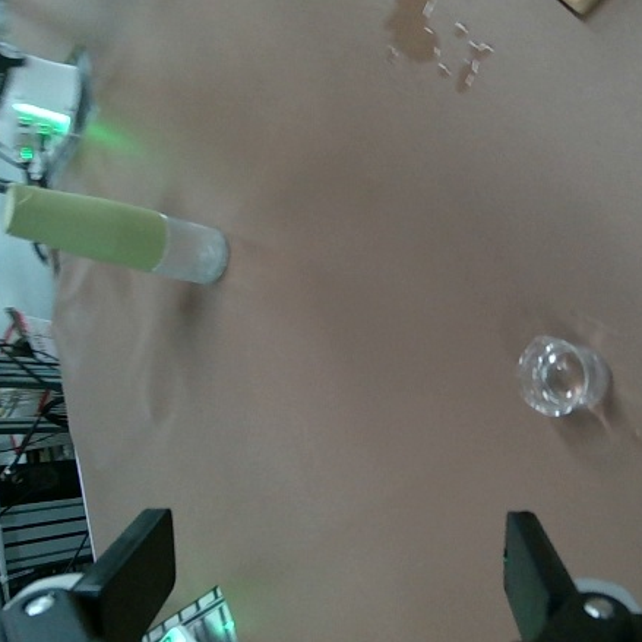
Depth to the wet spill at <427, 32>, please.
546 mm

How broad is the green-sleeved bottle at <117, 236>?
67 mm

What's the physical length of the green-sleeved bottle at <117, 236>?
238 mm

Can you tell how far the green-sleeved bottle at <117, 236> is from the camera?
600 mm

